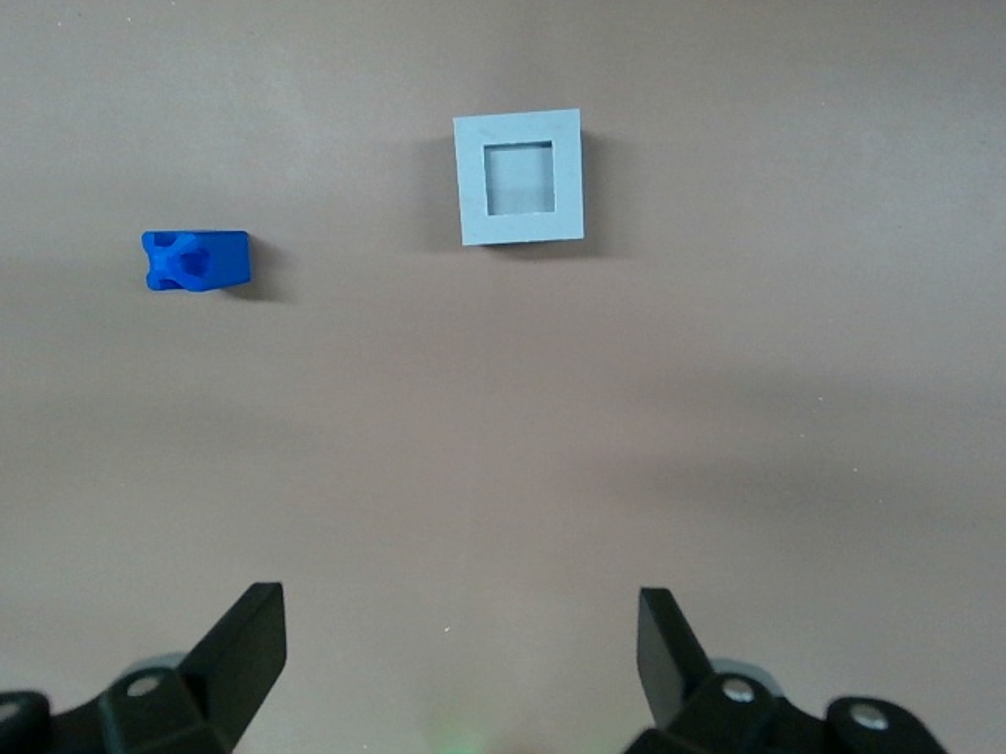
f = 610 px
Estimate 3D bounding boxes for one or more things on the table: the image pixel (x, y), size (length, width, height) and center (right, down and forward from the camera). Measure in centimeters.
- blue plastic block: [194, 261], [6.4, 4.5, 6.6], [-25.6, -9.9, 51.4] cm

